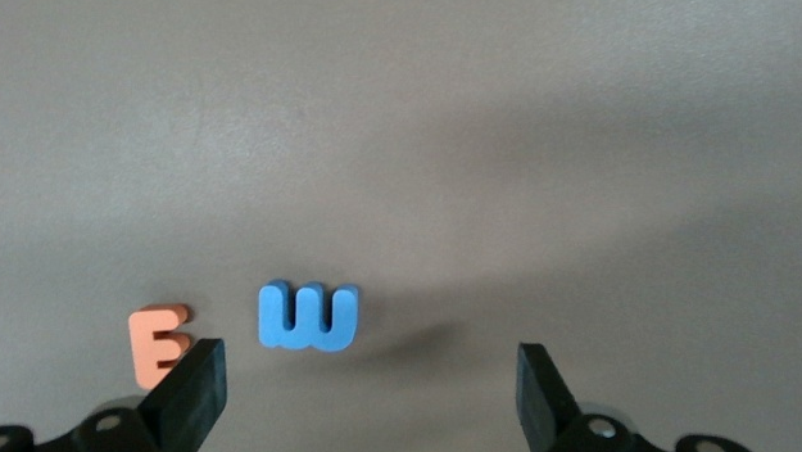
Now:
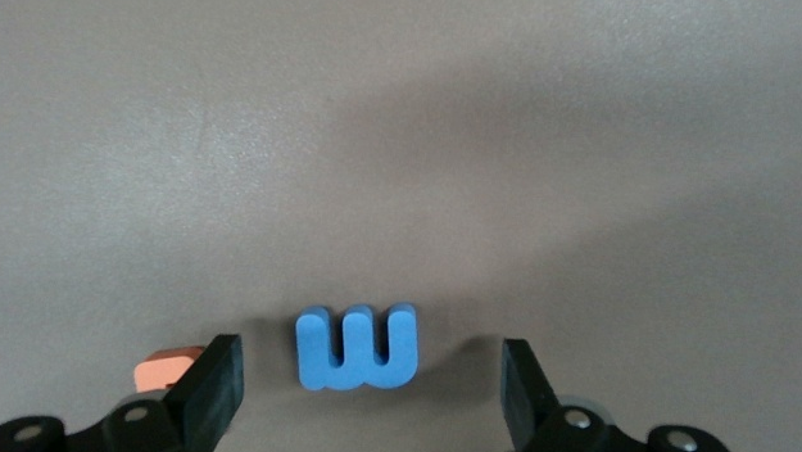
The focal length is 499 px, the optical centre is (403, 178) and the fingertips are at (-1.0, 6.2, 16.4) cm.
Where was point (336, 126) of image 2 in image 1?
[306, 135]
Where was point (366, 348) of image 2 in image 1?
[314, 317]
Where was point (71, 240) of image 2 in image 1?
[87, 209]
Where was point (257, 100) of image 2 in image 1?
[243, 109]
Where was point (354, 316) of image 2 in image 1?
[306, 290]
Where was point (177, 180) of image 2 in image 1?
[175, 168]
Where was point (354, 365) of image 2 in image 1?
[303, 330]
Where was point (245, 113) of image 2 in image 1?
[234, 119]
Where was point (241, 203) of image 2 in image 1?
[225, 191]
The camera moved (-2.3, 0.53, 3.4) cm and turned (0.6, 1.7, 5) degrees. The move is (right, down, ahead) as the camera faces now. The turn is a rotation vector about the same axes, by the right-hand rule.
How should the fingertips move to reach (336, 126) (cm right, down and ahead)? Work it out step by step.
Same point in image 1: (306, 135)
Lens distortion: small
With the camera's turn undone = (306, 135) rotated by (-0.6, -1.7, -5) degrees = (287, 149)
Shift in x = 287 − 336 = -49 px
Pixels from centre = 287 − 403 = -116 px
Depth = (focal length × move right − pixels from centre × move ahead) ÷ shift = (499 × (-2.3) − (-116) × 3.4) ÷ (-49) = (-1147.7 − (-394.4)) ÷ (-49) = -753.3 ÷ (-49) = 15.4 cm
Right of the camera = (x − centre x) × depth ÷ focal length = (336 − 403) × 15.4 ÷ 499 = -2.1 cm
Down from the camera = (y − centre y) × depth ÷ focal length = (126 − 178) × 15.4 ÷ 499 = -1.6 cm
Offset = (right, down, depth) − fingertips = (-2.1, -1.6, 15.4) − (-1.0, 6.2, 16.4) = (-1.1, -7.8, -1.0) cm
Between the fingers? no
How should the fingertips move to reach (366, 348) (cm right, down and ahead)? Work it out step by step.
Same point in image 1: (314, 317)
Lens distortion: small
With the camera's turn undone = (314, 317) rotated by (-0.6, -1.7, -5) degrees = (311, 331)
Shift in x = 311 − 366 = -55 px
Pixels from centre = 311 − 403 = -92 px
Depth = (focal length × move right − pixels from centre × move ahead) ÷ shift = (499 × (-2.3) − (-92) × 3.4) ÷ (-55) = (-1147.7 − (-312.8)) ÷ (-55) = -834.9 ÷ (-55) = 15.2 cm
Right of the camera = (x − centre x) × depth ÷ focal length = (366 − 403) × 15.2 ÷ 499 = -1.1 cm
Down from the camera = (y − centre y) × depth ÷ focal length = (348 − 178) × 15.2 ÷ 499 = 5.2 cm
Offset = (right, down, depth) − fingertips = (-1.1, 5.2, 15.2) − (-1.0, 6.2, 16.4) = (-0.1, -1.0, -1.2) cm
Between the fingers? maybe
